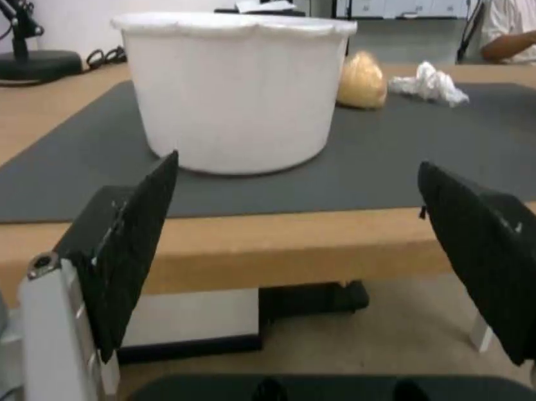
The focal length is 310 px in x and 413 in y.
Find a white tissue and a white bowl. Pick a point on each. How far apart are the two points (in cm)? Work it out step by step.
White tissue: pixel (432, 85), depth: about 48.0 cm
White bowl: pixel (238, 88), depth: about 23.4 cm
Offset in the image plane: about 27.8 cm
Depth offset = 48.0 - 23.4 = 24.6 cm
Total distance = sqrt(offset in the image plane^2 + depth offset^2) = sqrt(27.8^2 + 24.6^2) = 37.1 cm
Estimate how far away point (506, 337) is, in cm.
8.3
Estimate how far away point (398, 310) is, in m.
1.28
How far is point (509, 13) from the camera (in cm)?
181.2
